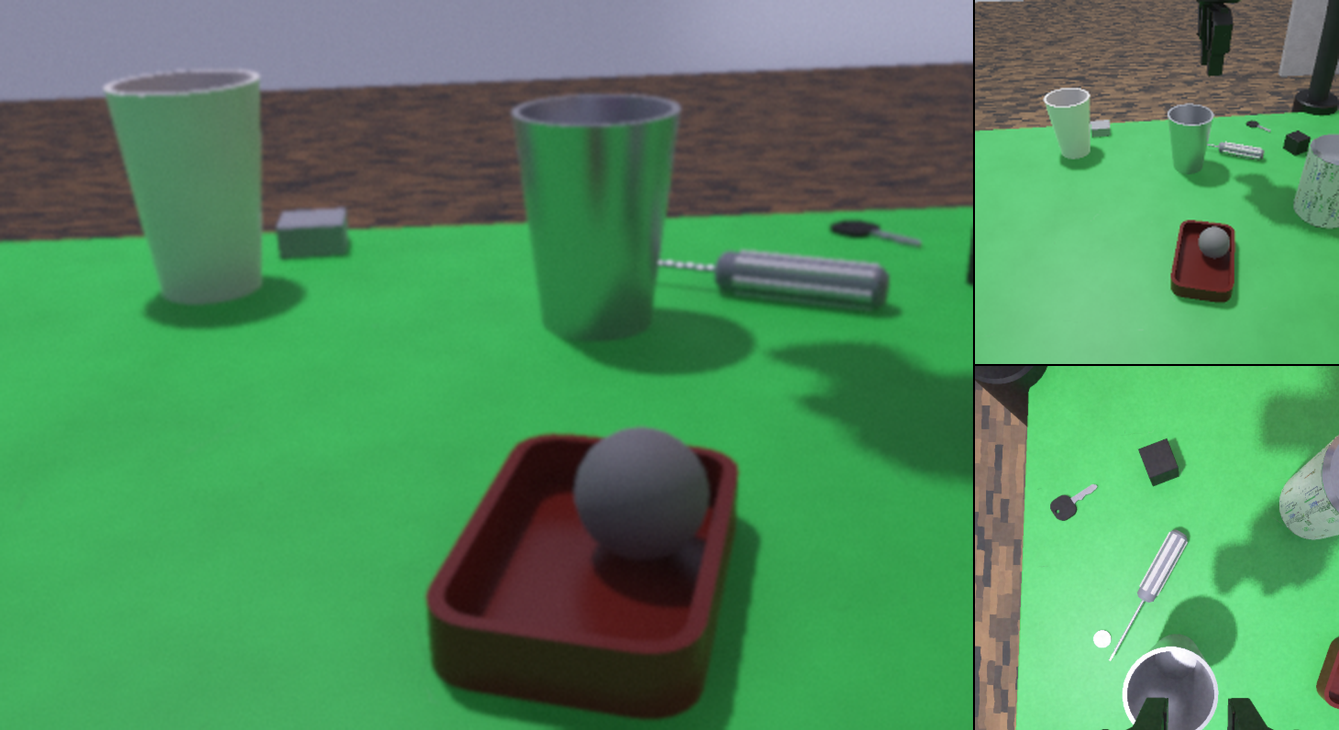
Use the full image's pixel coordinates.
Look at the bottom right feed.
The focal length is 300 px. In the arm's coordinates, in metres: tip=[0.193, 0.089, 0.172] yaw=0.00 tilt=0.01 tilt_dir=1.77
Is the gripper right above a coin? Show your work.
Coin: at (1102, 638)
Spot straight below the gripper: (1193, 651)
Offset right in the picture ≈ -0.095 m
Offset up in the picture ≈ -0.002 m
Picture right, in the arm's axes = (cos(yaw), sin(yaw)) = (cos(0.00), sin(0.00)) = (1.000, 0.000)
Picture up, in the arm's axes = (-sin(yaw), cos(yaw)) = (0.000, 1.000)
Move = offset right × picture right + offset up × picture up = -0.095 × (1.000, 0.000) + (-0.002) × (0.000, 1.000) = (-0.095, -0.002) m
New position = tip + move = (0.193, 0.089) + (-0.095, -0.002) = (0.098, 0.087) m
Distance to move = √((-0.095)² + (-0.002)²) = 0.095 m
Lined up (within 0.02 m)? 0.095 ≥ 0.02, so no
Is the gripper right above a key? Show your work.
Key: at (1070, 503)
Spot straight below the gripper: (1193, 651)
Offset right in the picture ≈ -0.129 m
Offset up in the picture ≈ 0.138 m
Picture right, in the arm's axes = (cos(yaw), sin(yaw)) = (cos(0.00), sin(0.00)) = (1.000, 0.000)
Picture up, in the arm's axes = (-sin(yaw), cos(yaw)) = (0.000, 1.000)
Move = offset right × picture right + offset up × picture up = -0.129 × (1.000, 0.000) + 0.138 × (0.000, 1.000) = (-0.129, 0.138) m
New position = tip + move = (0.193, 0.089) + (-0.129, 0.138) = (0.064, 0.227) m
Distance to move = √((-0.129)² + 0.138²) = 0.189 m
Lined up (within 0.02 m)? 0.189 ≥ 0.02, so no
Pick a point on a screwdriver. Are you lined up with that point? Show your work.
Screwdriver: at (1158, 573)
Spot straight below the gripper: (1193, 651)
Offset right in the picture ≈ -0.036 m
Offset up in the picture ≈ 0.067 m
Picture right, in the arm's axes = (cos(yaw), sin(yaw)) = (cos(0.00), sin(0.00)) = (1.000, 0.000)
Picture up, in the arm's axes = (-sin(yaw), cos(yaw)) = (0.000, 1.000)
Move = offset right × picture right + offset up × picture up = -0.036 × (1.000, 0.000) + 0.067 × (0.000, 1.000) = (-0.036, 0.067) m
New position = tip + move = (0.193, 0.089) + (-0.036, 0.067) = (0.157, 0.156) m
Distance to move = √((-0.036)² + 0.067²) = 0.076 m
Lined up (within 0.02 m)? 0.076 ≥ 0.02, so no
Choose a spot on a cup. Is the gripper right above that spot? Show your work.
Cup: at (1174, 684)
Spot straight below the gripper: (1193, 651)
Offset right in the picture ≈ -0.018 m
Offset up in the picture ≈ -0.045 m
Picture right, in the arm's axes = (cos(yaw), sin(yaw)) = (cos(0.00), sin(0.00)) = (1.000, 0.000)
Picture up, in the arm's axes = (-sin(yaw), cos(yaw)) = (0.000, 1.000)
Move = offset right × picture right + offset up × picture up = -0.018 × (1.000, 0.000) + (-0.045) × (0.000, 1.000) = (-0.018, -0.045) m
New position = tip + move = (0.193, 0.089) + (-0.018, -0.045) = (0.175, 0.044) m
Distance to move = √((-0.018)² + (-0.045)²) = 0.048 m
Lined up (within 0.02 m)? 0.048 ≥ 0.02, so no
